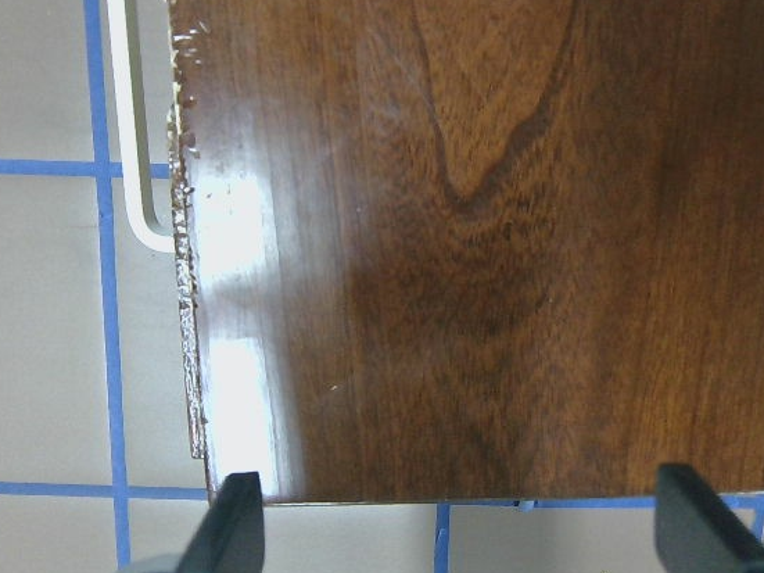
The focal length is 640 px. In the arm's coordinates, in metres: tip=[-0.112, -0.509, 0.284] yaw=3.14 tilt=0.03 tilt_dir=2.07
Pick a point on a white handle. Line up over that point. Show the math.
White handle: pixel (131, 136)
Spot straight below the gripper: (435, 374)
Gap right in the picture ≈ -0.126 m
Gap up in the picture ≈ 0.092 m
Picture right, in the arm's axes = (cos(yaw), sin(yaw)) = (cos(3.14), sin(3.14)) = (-1.000, 0.002)
Picture up, in the arm's axes = (-sin(yaw), cos(yaw)) = (-0.002, -1.000)
Move = gap right · picture right + gap up · picture up = -0.126 · (-1.000, 0.002) + 0.092 · (-0.002, -1.000) = (0.126, -0.092) m
Target = tip + move = (-0.112, -0.509) + (0.126, -0.092) = (0.014, -0.601) m
Distance to move = √(0.126² + (-0.092)²) = 0.156 m
Lined up already (within 0.02 m)? 0.156 ≥ 0.02, so no
